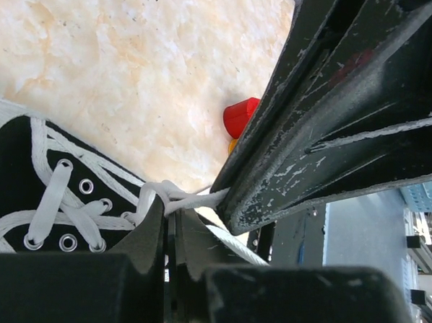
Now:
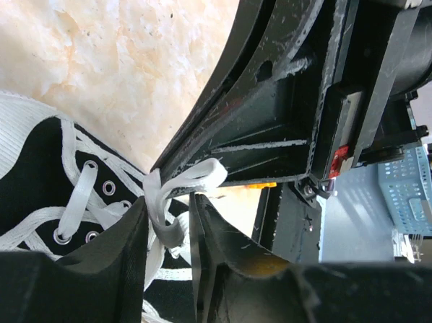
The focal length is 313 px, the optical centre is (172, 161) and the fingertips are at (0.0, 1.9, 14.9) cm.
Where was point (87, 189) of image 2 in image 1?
[60, 189]
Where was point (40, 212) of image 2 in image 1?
[9, 217]
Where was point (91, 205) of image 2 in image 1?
[66, 206]
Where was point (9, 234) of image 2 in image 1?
out of view
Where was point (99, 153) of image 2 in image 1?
[73, 150]
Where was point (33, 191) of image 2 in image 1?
[1, 195]
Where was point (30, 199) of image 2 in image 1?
out of view
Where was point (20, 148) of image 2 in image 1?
out of view
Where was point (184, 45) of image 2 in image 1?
[172, 29]
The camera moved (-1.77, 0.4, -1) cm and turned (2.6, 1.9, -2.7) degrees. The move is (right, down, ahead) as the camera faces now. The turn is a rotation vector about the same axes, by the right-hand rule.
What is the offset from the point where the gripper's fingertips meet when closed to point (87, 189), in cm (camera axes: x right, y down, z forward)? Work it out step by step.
Same point in image 1: (60, 189)
Lens distortion: small
Without the rotation = (60, 189) rotated by (-2.6, -1.9, 2.7) degrees = (46, 198)
Shift in x = 46 - 87 = -41 px
Pixels from centre = 46 - 172 = -126 px
Depth = (focal length * move right - pixels from centre * move ahead) / shift = (313 * (-1.77) - (-126) * (-1)) / (-41) = (-554.01 - 126) / (-41) = -680.01 / (-41) = 16.6 cm
Right of the camera = (x - centre x) * depth / focal length = (87 - 172) * 16.6 / 313 = -4.5 cm
Down from the camera = (y - centre y) * depth / focal length = (189 - 161) * 16.6 / 313 = 1.5 cm
Offset = (right, down, depth) - fingertips = (-4.5, 1.5, 16.6) - (0.0, 1.9, 14.9) = (-4.5, -0.4, 1.7) cm
Between the fingers? maybe
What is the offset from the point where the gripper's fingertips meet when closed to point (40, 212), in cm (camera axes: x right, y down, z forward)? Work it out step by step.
Same point in image 1: (9, 217)
Lens distortion: small
Without the rotation = (9, 217) rotated by (-2.6, -1.9, 2.7) degrees = (-9, 225)
Shift in x = -9 - 40 = -49 px
Pixels from centre = -9 - 172 = -181 px
Depth = (focal length * move right - pixels from centre * move ahead) / shift = (313 * (-1.77) - (-181) * (-1)) / (-49) = (-554.01 - 181) / (-49) = -735.01 / (-49) = 15.0 cm
Right of the camera = (x - centre x) * depth / focal length = (40 - 172) * 15.0 / 313 = -6.3 cm
Down from the camera = (y - centre y) * depth / focal length = (212 - 161) * 15.0 / 313 = 2.4 cm
Offset = (right, down, depth) - fingertips = (-6.3, 2.4, 15.0) - (0.0, 1.9, 14.9) = (-6.3, 0.5, 0.1) cm
Between the fingers? no
